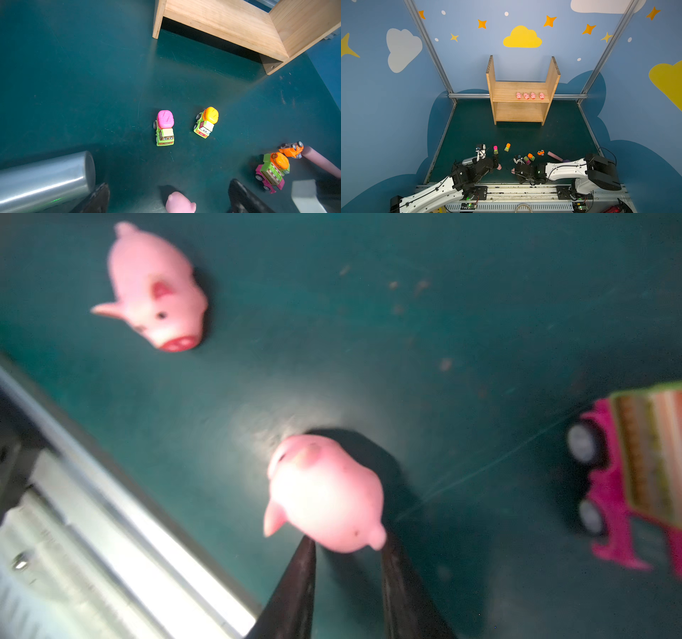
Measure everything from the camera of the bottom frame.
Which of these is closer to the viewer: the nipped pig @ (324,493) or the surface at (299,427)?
The nipped pig @ (324,493).
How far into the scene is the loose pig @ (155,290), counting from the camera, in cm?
10.0 cm.
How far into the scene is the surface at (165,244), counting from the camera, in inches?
4.3 in.
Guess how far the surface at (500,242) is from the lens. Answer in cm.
8.9 cm.
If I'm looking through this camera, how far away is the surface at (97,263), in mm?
139 mm.
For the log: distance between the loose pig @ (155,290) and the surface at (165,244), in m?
0.025 m.
